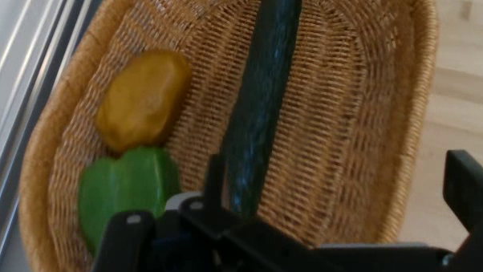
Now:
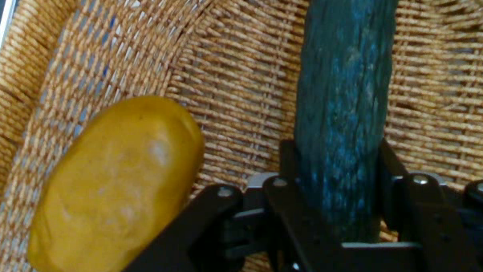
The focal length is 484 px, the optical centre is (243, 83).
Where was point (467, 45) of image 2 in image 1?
[338, 37]
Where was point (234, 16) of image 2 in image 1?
[217, 19]
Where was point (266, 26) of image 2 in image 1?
[234, 25]
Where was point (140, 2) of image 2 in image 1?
[165, 8]
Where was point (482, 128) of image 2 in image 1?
[341, 78]
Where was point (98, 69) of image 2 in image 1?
[138, 40]
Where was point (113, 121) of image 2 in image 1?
[146, 56]
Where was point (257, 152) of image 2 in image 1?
[222, 89]
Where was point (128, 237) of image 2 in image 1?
[148, 108]
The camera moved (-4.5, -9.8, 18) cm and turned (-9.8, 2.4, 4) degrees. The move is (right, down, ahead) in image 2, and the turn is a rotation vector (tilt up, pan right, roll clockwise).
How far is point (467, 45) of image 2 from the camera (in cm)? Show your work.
Match in image 1: (338, 37)
Lens distortion: small
Without the rotation = (338, 37) rotated by (9.8, -2.4, -4) degrees = (313, -54)
Shift in x = 313 - 467 = -154 px
Pixels from centre = 313 - 243 = 70 px
Depth = (focal length * move right - pixels from centre * move ahead) / shift = (484 * (-4.5) - 70 * 18) / (-154) = (-2178 - 1260) / (-154) = -3438 / (-154) = 22.3 cm
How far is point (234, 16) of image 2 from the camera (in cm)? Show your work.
Match in image 1: (217, 19)
Lens distortion: small
Without the rotation = (217, 19) rotated by (9.8, -2.4, -4) degrees = (188, -66)
Shift in y = -66 - 16 = -82 px
Pixels from centre = -66 - 83 = -149 px
Depth = (focal length * move down - pixels from centre * move ahead) / shift = (484 * (-9.8) - (-149) * 18) / (-82) = (-4743.2 - (-2682)) / (-82) = -2061.2 / (-82) = 25.1 cm
